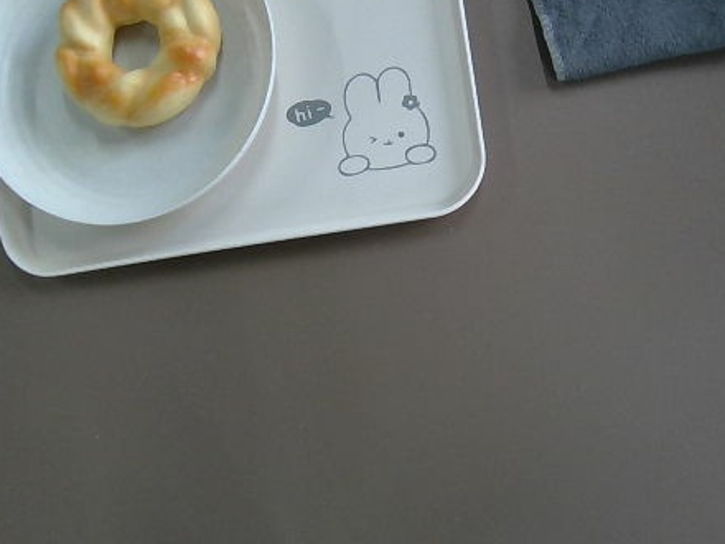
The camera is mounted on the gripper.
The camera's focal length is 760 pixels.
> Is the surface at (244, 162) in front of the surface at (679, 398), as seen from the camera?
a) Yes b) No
b
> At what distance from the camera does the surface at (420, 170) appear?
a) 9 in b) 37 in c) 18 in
c
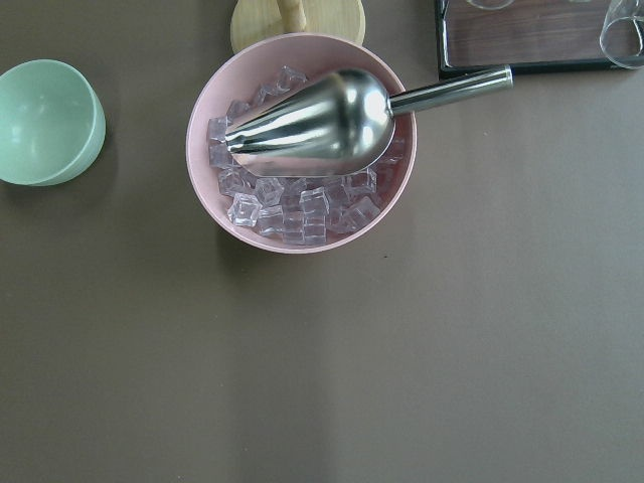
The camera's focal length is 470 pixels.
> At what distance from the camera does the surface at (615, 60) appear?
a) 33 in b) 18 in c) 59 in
b
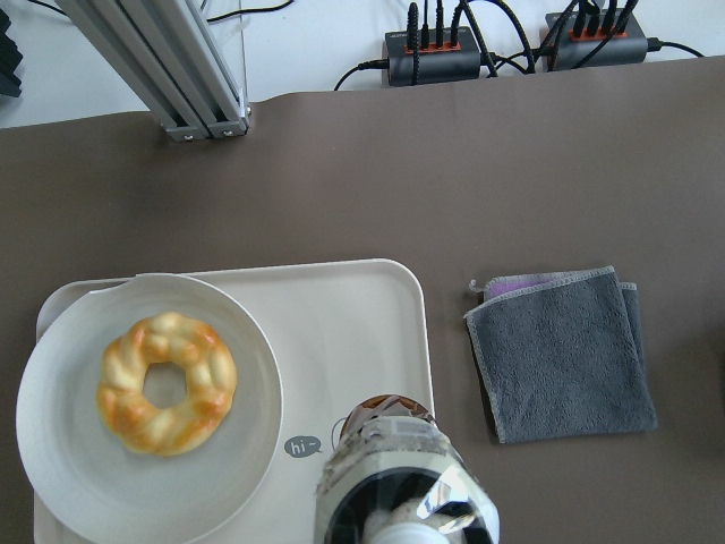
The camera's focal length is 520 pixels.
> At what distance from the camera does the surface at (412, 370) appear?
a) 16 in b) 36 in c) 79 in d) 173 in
a
